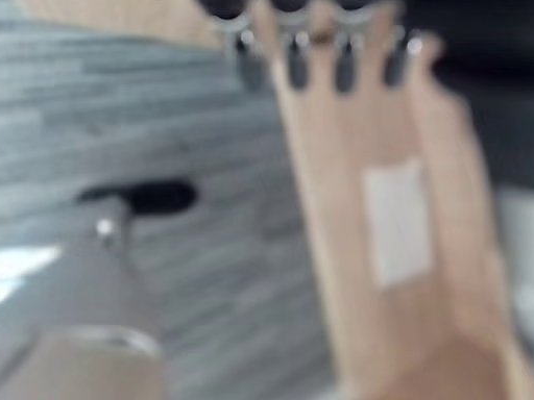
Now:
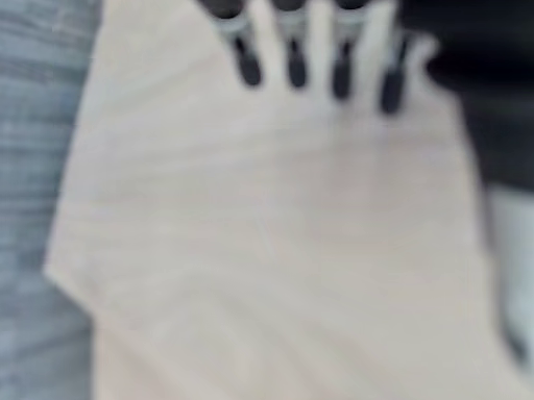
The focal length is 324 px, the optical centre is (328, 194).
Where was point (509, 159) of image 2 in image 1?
on the gripper
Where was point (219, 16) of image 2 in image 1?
on the gripper
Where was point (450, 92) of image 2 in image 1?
on the gripper
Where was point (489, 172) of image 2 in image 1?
on the gripper
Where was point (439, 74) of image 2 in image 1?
on the gripper
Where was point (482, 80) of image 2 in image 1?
on the gripper
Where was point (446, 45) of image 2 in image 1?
on the gripper
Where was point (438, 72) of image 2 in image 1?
on the gripper
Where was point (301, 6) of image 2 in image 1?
on the gripper
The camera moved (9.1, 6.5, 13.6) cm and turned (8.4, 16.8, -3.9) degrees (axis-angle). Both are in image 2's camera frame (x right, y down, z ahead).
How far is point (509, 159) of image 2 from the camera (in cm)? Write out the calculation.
In image 1: it moves with the camera, so can't triangulate
Depth ≈ 6.8 cm
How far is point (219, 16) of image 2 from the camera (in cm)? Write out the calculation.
In image 1: it moves with the camera, so can't triangulate
Depth ≈ 10.9 cm
